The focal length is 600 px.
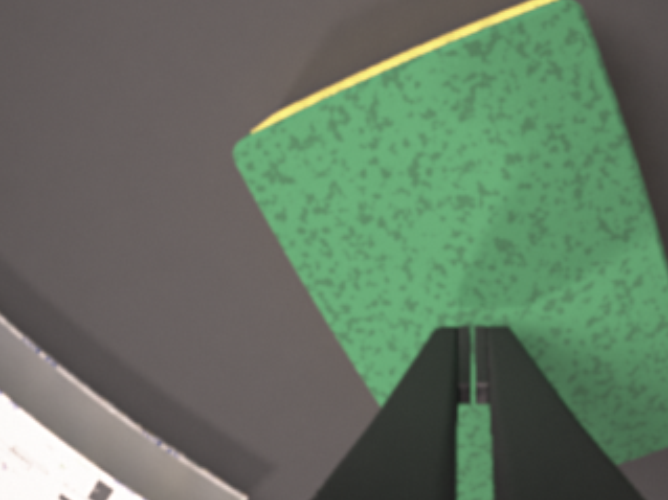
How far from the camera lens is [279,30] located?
5.00 inches

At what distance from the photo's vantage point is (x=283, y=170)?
11.4 cm

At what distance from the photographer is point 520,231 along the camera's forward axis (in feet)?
0.357

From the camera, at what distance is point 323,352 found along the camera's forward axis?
6.39 inches

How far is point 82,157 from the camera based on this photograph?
15.2cm

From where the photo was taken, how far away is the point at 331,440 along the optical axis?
6.97 inches

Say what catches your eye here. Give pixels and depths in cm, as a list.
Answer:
- book (19, 450): 17.9 cm
- sponge (486, 226): 11.0 cm

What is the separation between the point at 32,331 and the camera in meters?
0.186

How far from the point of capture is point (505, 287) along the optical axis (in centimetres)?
11.5

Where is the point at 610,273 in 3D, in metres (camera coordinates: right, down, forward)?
(0.054, 0.005, 0.108)
